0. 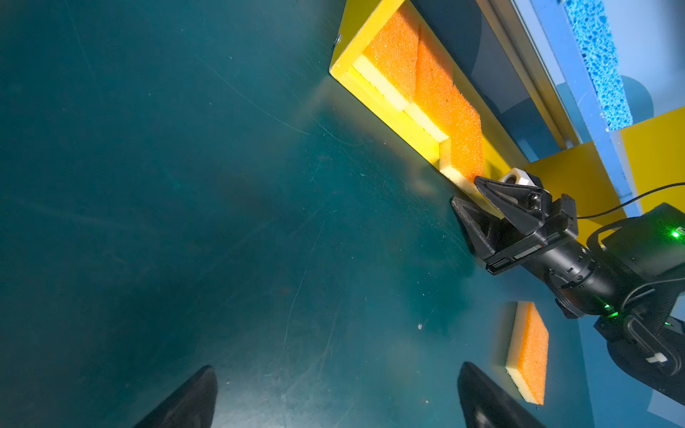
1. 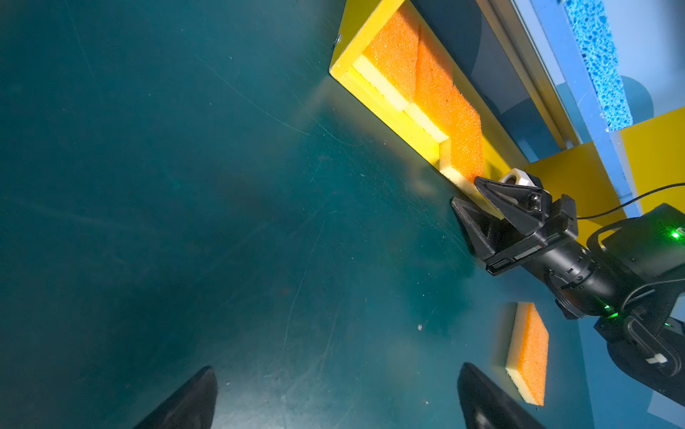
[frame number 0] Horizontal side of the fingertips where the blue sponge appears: right
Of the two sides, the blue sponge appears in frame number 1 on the right.
